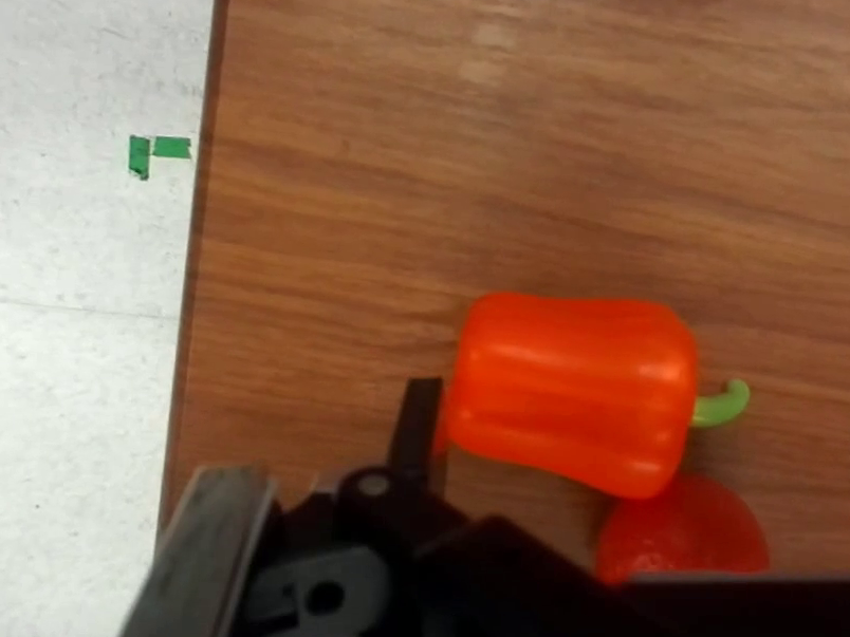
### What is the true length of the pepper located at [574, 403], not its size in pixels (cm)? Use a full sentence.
At its longest, the pepper located at [574, 403] measures roughly 6.3 cm.

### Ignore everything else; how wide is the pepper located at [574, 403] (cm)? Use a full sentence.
The estimated width of the pepper located at [574, 403] is 4.3 cm.

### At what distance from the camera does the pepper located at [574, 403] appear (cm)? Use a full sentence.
The distance from the camera to the pepper located at [574, 403] is 17.4 cm.

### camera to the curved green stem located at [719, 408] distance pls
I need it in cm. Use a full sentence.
The distance from the camera to the curved green stem located at [719, 408] is 18.5 cm.

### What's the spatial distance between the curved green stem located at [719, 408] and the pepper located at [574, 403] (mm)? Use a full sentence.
Measured in 3D, the distance from the curved green stem located at [719, 408] to the pepper located at [574, 403] is 37 mm.

